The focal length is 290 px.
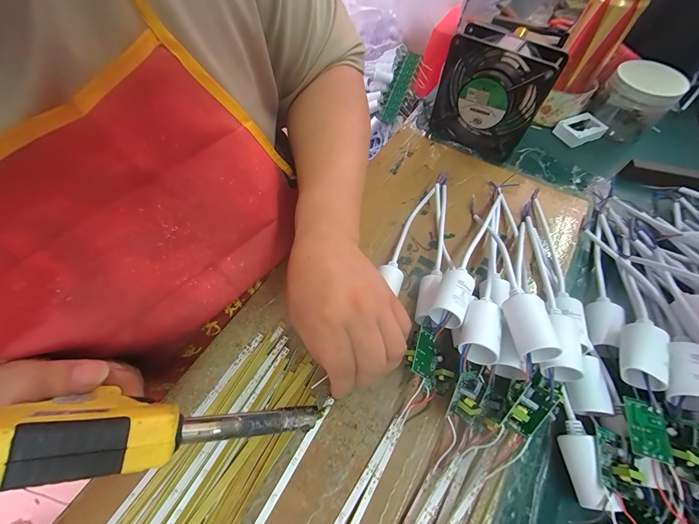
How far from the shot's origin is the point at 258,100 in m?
0.255

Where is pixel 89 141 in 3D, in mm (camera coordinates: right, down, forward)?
(-147, -68, 165)

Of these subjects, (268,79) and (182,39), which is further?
(268,79)

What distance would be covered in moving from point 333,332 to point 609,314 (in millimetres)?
249

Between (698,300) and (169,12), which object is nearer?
(169,12)

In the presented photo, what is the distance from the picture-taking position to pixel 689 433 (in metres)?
0.196

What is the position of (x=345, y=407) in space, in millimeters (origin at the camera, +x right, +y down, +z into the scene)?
(-4, 122, 245)

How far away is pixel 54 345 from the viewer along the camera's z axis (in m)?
0.200

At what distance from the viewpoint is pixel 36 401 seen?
0.171 m

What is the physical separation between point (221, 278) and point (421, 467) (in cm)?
22.0

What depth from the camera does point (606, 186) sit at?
0.371m

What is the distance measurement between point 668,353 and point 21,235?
1.435 feet

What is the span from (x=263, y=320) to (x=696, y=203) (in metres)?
0.486

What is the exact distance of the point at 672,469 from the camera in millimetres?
188

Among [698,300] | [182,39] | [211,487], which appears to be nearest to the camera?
[182,39]

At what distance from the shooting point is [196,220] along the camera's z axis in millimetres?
233

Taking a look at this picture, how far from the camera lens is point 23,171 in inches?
6.10

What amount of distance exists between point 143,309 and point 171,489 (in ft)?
0.422

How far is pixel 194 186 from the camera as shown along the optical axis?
220mm

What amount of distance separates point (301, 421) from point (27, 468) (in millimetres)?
133

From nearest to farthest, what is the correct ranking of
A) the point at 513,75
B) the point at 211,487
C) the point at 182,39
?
the point at 182,39 → the point at 211,487 → the point at 513,75

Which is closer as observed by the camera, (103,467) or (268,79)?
(103,467)

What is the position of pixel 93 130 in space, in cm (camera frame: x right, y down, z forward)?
(-14.2, -7.3, 16.3)
